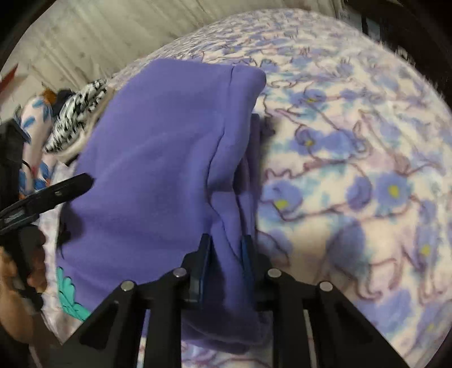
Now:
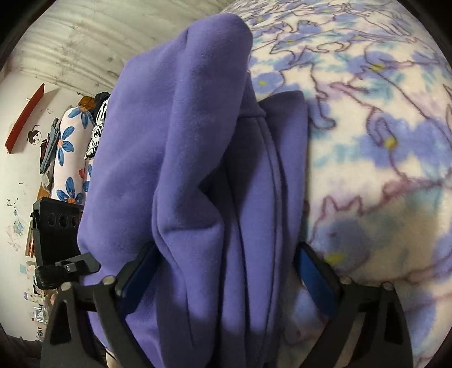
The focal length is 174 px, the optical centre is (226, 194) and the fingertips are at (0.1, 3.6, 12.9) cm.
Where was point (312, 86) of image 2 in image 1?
[263, 110]
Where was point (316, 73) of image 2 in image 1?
[267, 101]
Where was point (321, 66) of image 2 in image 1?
[271, 97]
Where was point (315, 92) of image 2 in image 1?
[264, 114]
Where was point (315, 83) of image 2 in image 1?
[265, 108]
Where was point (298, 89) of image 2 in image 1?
[255, 111]
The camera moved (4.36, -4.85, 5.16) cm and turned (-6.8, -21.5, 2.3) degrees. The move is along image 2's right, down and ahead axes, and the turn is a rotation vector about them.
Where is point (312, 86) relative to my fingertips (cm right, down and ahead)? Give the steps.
Same point in image 1: (263, 110)
Lens distortion: too large to triangulate
Depth by eye ~ 11.7 cm
Right of the camera ~ 7.6 cm
Down from the camera ~ -9.5 cm
From the fingertips = (right, down, depth) - fingertips = (7.6, -9.5, 11.7) - (0.1, 3.6, 12.9) = (7.5, -13.1, -1.2) cm
Between the fingers? no
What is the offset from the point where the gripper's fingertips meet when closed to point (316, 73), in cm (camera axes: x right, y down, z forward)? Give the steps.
Same point in image 1: (267, 101)
Lens distortion: too large to triangulate
Depth by eye ~ 11.6 cm
Right of the camera ~ 8.4 cm
Down from the camera ~ -11.3 cm
From the fingertips = (right, down, depth) - fingertips = (8.4, -11.3, 11.6) - (0.1, 3.6, 12.9) = (8.3, -14.9, -1.3) cm
Between the fingers? no
